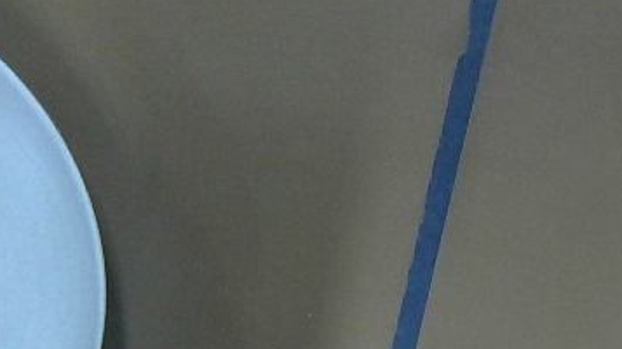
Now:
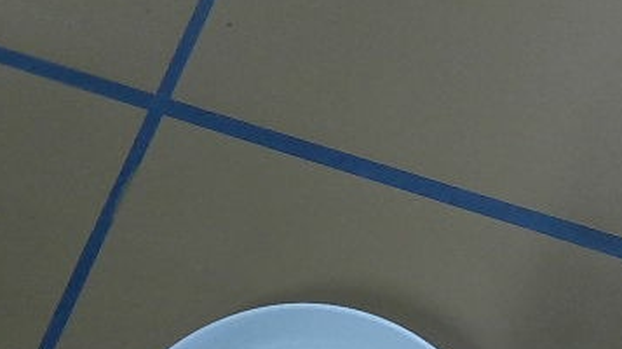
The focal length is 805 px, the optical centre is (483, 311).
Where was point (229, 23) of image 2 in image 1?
out of view
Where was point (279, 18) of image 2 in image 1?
out of view
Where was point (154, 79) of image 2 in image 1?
out of view
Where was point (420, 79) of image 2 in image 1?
out of view
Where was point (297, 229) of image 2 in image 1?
out of view
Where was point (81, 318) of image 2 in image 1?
out of view
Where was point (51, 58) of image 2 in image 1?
out of view
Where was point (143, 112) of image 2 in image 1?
out of view
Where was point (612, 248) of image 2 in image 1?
out of view
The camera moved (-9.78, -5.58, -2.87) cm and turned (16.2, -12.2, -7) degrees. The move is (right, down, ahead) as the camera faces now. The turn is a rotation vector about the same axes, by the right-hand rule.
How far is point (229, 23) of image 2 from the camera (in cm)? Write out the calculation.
Same point in image 1: out of view, so can't triangulate
Depth ~ 46.1 cm
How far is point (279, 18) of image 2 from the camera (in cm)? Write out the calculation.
Same point in image 1: out of view, so can't triangulate
Depth ~ 45.6 cm
